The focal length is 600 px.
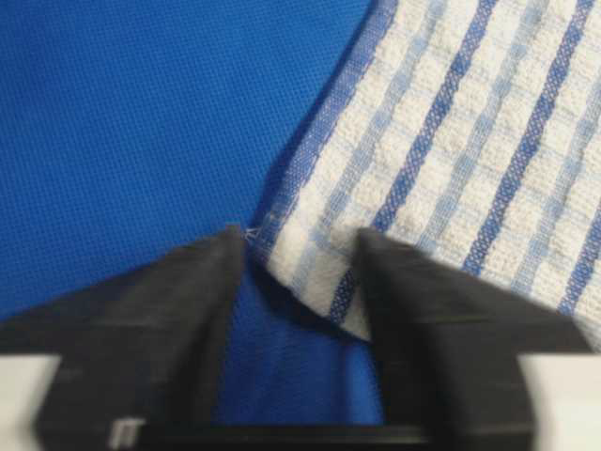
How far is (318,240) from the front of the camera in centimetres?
13.9

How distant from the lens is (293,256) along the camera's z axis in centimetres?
13.6

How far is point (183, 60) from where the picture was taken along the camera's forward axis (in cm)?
14.3

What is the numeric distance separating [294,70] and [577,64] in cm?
7.0

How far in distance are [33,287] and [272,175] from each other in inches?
2.36

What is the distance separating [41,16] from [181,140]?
0.148 feet

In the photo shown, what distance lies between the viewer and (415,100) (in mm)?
142

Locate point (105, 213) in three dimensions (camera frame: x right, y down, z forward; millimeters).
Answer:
(-42, -2, 137)

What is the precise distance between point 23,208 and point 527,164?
0.385 feet

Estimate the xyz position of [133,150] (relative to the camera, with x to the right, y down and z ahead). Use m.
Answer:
(-0.037, -0.017, 0.141)

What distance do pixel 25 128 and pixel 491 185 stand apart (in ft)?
0.360

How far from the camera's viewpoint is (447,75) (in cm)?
14.3

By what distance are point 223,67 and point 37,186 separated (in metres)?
0.052

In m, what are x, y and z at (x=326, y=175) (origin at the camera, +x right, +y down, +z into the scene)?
(0.008, -0.011, 0.138)

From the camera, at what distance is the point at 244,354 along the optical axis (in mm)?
141

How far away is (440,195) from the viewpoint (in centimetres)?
13.8

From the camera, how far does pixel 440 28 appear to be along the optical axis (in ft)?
0.477

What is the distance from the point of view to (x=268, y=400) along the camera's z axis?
0.139 m
